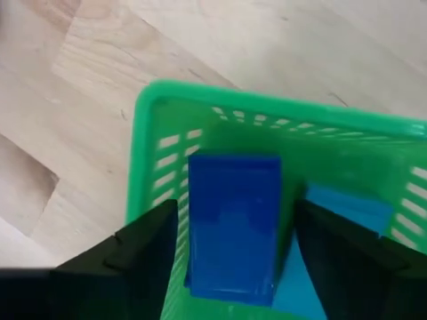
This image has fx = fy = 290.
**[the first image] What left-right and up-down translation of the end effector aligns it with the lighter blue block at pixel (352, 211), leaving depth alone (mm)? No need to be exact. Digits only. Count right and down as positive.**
[50, 6]

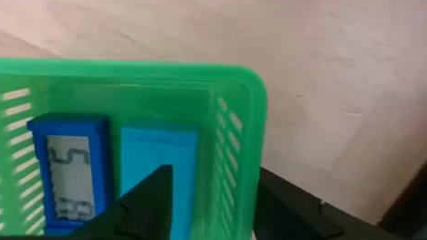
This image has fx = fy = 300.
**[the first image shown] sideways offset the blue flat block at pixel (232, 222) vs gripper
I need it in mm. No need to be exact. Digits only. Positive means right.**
-1

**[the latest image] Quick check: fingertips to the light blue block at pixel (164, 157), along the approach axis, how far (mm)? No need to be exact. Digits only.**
20

